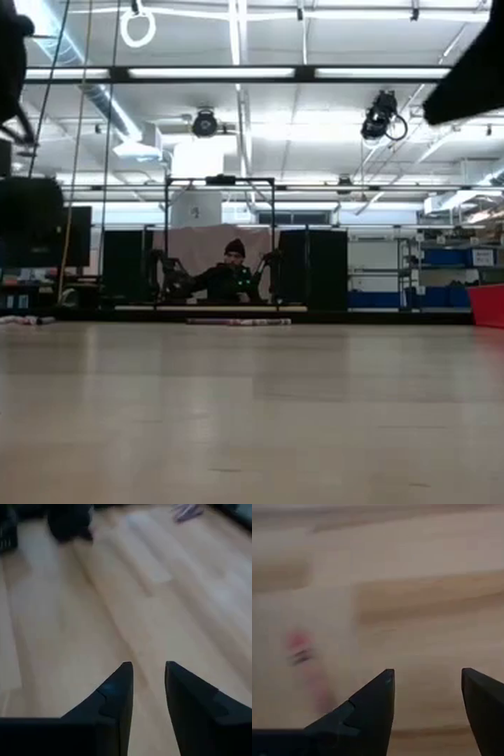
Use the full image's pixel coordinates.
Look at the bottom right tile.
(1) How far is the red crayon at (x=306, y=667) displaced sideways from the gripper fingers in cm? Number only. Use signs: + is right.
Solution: -7.4
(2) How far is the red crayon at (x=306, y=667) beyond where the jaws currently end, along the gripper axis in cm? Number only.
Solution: 3.3
